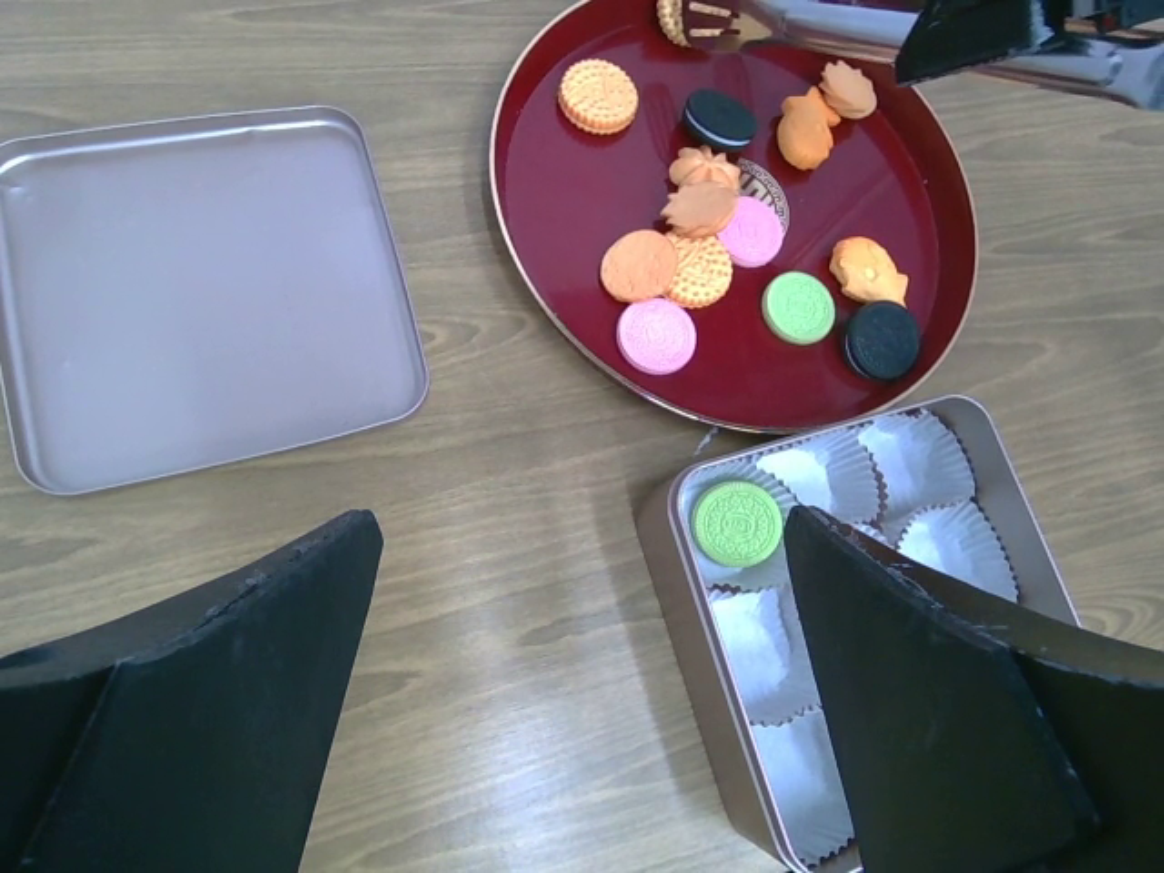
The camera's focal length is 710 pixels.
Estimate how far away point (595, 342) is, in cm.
38.3
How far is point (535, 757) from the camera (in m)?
0.330
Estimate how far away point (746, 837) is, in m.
0.322
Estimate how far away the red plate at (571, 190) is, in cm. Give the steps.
Real span ≈ 29.2 cm
Edge pixels: (492, 158), (969, 294)
Span in pixels = √((969 - 492)² + (294 - 158)²) = 496 px
Depth = focal length · real span / span in pixels = 710 · 29.2 / 496 = 41.8 cm
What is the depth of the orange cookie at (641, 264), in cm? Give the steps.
Real span ≈ 4.4 cm
Edge pixels: (600, 275), (677, 256)
Span in pixels = √((677 - 600)² + (275 - 256)²) = 79 px
Depth = focal length · real span / span in pixels = 710 · 4.4 / 79 = 39.5 cm
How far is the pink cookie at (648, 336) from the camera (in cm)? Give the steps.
Real span ≈ 4.4 cm
Edge pixels: (617, 336), (695, 336)
Span in pixels = 695 - 617 = 78 px
Depth = focal length · real span / span in pixels = 710 · 4.4 / 78 = 40.1 cm
